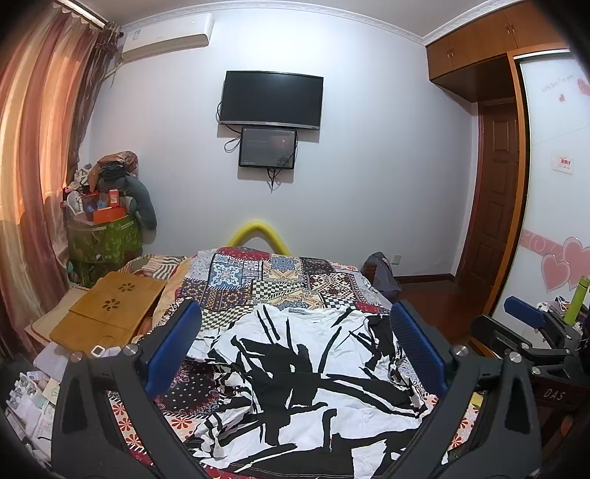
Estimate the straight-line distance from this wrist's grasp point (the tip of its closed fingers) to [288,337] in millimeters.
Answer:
433

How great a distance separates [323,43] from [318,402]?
7.058 ft

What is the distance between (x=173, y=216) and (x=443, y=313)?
2.381 metres

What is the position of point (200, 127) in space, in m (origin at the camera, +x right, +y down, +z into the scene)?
(-0.727, -0.838, 1.461)

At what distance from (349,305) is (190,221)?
1455mm

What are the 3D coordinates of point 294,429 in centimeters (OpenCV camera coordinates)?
(-0.3, 28.3, 24.6)

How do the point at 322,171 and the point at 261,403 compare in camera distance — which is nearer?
the point at 261,403

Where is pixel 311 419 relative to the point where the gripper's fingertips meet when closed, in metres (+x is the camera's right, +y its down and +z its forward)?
(0.024, 0.244, 0.135)

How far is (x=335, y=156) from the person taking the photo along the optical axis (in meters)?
1.658

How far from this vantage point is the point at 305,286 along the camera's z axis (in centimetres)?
88.7

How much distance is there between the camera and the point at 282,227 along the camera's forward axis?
5.830 feet

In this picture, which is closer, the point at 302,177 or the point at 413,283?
the point at 302,177

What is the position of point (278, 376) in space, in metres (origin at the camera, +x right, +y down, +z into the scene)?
(-0.032, 0.252, 0.356)

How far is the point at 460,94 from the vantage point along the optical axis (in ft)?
5.026

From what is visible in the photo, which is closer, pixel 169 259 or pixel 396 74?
pixel 169 259

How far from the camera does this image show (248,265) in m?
0.967

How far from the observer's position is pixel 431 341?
2.98 inches

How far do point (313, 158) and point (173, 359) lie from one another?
170.9 centimetres

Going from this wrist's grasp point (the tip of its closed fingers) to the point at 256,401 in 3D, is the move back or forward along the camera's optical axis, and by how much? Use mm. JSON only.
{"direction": "forward", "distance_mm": 177}

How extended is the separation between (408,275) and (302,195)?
1358 millimetres

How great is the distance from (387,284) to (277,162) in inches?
48.21

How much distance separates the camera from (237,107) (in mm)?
1393

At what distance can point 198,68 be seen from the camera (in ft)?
4.258

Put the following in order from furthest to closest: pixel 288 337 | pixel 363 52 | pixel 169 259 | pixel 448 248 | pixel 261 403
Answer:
1. pixel 448 248
2. pixel 363 52
3. pixel 169 259
4. pixel 288 337
5. pixel 261 403

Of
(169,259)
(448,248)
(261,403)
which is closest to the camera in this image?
(261,403)

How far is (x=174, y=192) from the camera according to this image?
1.576m

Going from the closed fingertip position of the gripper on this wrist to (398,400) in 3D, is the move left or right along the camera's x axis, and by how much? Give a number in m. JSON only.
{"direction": "right", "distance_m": 0.191}
